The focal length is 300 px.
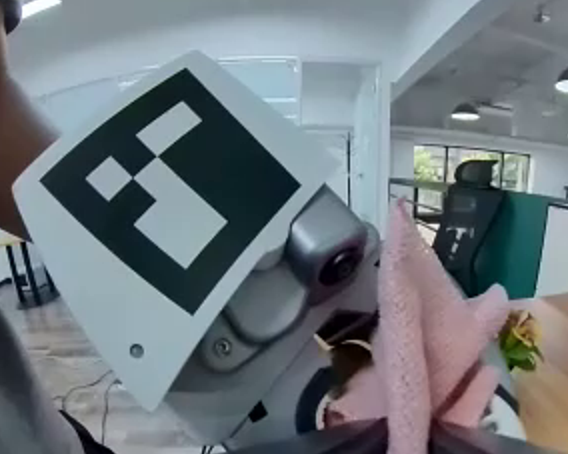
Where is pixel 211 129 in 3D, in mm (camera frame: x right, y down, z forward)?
(-23, -30, 100)

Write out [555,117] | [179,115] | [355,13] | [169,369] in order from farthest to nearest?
1. [555,117]
2. [355,13]
3. [179,115]
4. [169,369]

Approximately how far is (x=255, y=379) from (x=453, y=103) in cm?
571.0

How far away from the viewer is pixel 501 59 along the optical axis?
382.4 cm

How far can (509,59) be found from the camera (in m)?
3.743

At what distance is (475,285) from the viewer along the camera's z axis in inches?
53.16

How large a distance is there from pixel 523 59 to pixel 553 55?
0.502 metres

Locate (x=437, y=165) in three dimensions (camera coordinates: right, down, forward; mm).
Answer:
(2654, -1214, 4999)

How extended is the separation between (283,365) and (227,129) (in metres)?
0.082

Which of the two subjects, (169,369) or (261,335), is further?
(261,335)

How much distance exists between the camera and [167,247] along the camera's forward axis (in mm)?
85

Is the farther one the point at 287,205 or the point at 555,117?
the point at 555,117

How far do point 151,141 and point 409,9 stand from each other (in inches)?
145.34

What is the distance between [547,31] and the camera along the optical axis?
274.5cm

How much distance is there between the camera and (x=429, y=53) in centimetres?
231.5

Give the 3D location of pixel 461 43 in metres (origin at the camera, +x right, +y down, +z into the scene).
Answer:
(1.240, -1.535, 1.978)

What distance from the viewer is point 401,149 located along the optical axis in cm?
505.0

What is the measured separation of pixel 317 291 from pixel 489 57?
5.608m

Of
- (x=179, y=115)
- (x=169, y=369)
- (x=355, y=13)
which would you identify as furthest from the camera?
(x=355, y=13)

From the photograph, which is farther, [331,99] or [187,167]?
[331,99]

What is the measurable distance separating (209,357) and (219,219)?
0.044 metres

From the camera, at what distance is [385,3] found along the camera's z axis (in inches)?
115.28

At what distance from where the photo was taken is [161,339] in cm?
7.8
